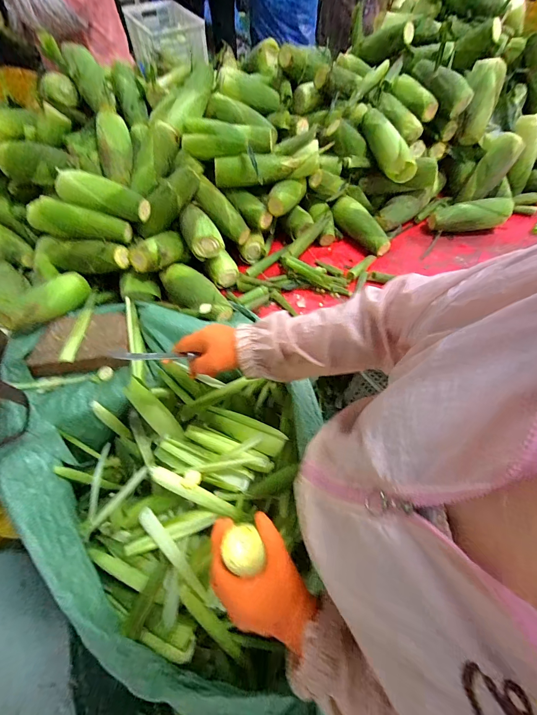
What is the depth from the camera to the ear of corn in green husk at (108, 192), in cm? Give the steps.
Edge pixels: (55, 180), (150, 209)
Physical span across the line of sight ≈ 21.9 cm
Apparent span = √((150 - 55)² + (209 - 180)²) = 99 px
Focal length ≈ 300 px
Depth = focal length × physical span / apparent span = 300 × 21.9 / 99 = 66.4 cm
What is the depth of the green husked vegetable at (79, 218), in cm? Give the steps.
Edge pixels: (26, 209), (131, 241)
Physical span across the line of sight ≈ 24.3 cm
Apparent span = √((131 - 26)² + (241 - 209)²) = 110 px
Depth = focal length × physical span / apparent span = 300 × 24.3 / 110 = 66.3 cm
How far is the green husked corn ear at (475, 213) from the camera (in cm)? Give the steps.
Edge pixels: (426, 221), (513, 210)
Physical span across the line of sight ≈ 24.1 cm
Apparent span = √((513 - 426)² + (221 - 210)²) = 88 px
Depth = focal length × physical span / apparent span = 300 × 24.1 / 88 = 82.2 cm
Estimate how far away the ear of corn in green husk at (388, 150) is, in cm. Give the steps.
Edge pixels: (368, 108), (406, 182)
Physical span across the line of sight ≈ 21.4 cm
Apparent span = √((406 - 368)² + (182 - 108)²) = 83 px
Depth = focal length × physical span / apparent span = 300 × 21.4 / 83 = 77.3 cm
